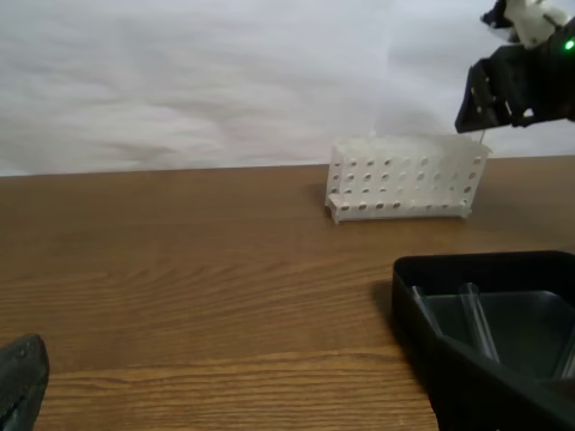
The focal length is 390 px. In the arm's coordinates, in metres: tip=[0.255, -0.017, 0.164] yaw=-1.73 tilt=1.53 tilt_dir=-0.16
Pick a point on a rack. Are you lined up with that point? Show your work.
Rack: at (404, 180)
Spot straight below the gripper: below the image
Offset right in the image ≈ 0.186 m
Offset up in the image ≈ 0.378 m
Image right, in the arm's axes = (cos(yaw), sin(yaw)) = (cos(-1.73), sin(-1.73)) = (-0.159, -0.987)
Image up, in the arm's axes = (-sin(yaw), cos(yaw)) = (0.987, -0.159)
Move = offset right × image right + offset up × image up = 0.186 × (-0.159, -0.987) + 0.378 × (0.987, -0.159) = (0.344, -0.244) m
Goal = tip + move = (0.255, -0.017) + (0.344, -0.244) = (0.599, -0.261) m
Length of the move = √(0.344² + (-0.244)²) = 0.422 m
Lined up (within 0.02 m)? 0.422 ≥ 0.02, so no
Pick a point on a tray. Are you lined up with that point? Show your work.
Tray: at (458, 358)
Spot straight below the gripper: below the image
Offset right in the image ≈ 0.050 m
Offset up in the image ≈ -0.006 m (as if seen from straight overhead; perspective puts the point's pixel above the landing spot)
Image right, in the arm's axes = (cos(yaw), sin(yaw)) = (cos(-1.73), sin(-1.73)) = (-0.159, -0.987)
Image up, in the arm's axes = (-sin(yaw), cos(yaw)) = (0.987, -0.159)
Move = offset right × image right + offset up × image up = 0.050 × (-0.159, -0.987) + (-0.006) × (0.987, -0.159) = (-0.014, -0.048) m
Goal = tip + move = (0.255, -0.017) + (-0.014, -0.048) = (0.241, -0.065) m
Length of the move = √((-0.014)² + (-0.048)²) = 0.050 m
Lined up (within 0.02 m)? 0.050 ≥ 0.02, so no
